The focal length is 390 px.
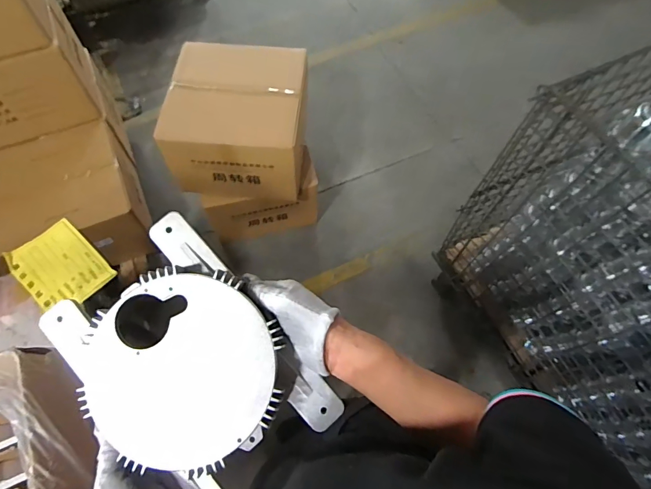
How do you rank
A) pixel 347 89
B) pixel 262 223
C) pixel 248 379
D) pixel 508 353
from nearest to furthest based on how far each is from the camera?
pixel 248 379
pixel 508 353
pixel 262 223
pixel 347 89

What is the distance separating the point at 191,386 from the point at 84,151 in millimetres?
1212

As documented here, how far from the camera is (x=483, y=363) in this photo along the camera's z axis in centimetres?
137.6

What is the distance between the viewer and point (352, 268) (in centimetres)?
155.6

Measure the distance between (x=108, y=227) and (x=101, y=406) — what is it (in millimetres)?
997

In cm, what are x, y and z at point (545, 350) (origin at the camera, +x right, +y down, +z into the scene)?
(65.2, 31.7, 118.5)

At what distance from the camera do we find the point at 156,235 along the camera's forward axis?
40.4cm

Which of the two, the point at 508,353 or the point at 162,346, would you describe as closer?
the point at 162,346

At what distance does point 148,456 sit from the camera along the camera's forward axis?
337 mm

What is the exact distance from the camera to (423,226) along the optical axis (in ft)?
5.421

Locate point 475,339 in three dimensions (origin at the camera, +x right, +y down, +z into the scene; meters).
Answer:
(0.523, 0.336, 1.391)

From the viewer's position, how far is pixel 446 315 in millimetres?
1474

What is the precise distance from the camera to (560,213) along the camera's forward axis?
0.980 meters

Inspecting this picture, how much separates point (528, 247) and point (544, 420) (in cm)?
91.3

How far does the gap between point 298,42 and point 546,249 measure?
2012 mm

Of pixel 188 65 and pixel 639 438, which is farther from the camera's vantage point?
pixel 188 65

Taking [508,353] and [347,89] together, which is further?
[347,89]

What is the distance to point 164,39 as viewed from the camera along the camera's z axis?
2.238 meters

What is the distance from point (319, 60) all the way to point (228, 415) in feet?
6.993

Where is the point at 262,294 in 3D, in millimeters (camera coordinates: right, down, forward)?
(-62, 49, 378)

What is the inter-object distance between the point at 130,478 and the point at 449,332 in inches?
50.83

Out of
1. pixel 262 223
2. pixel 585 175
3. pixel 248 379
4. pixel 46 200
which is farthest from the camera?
pixel 262 223

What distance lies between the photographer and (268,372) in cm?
35.5
